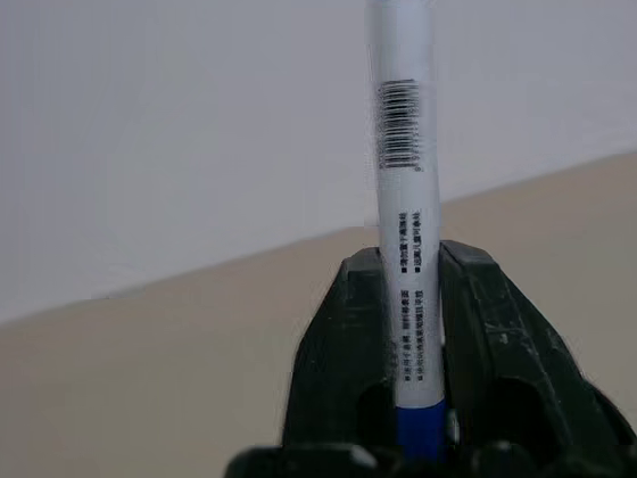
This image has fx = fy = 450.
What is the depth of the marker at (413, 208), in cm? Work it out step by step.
True size ≈ 1.2 cm
Endpoints: (379, 210), (439, 208)
Size in pixels = √((439 − 379)² + (210 − 208)²) = 60 px
Distance from the camera = focal length × true size / size in pixels = 450 × 1.2 / 60 = 9.0 cm
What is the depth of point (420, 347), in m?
0.092
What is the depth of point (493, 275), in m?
0.076
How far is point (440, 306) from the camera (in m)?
0.093
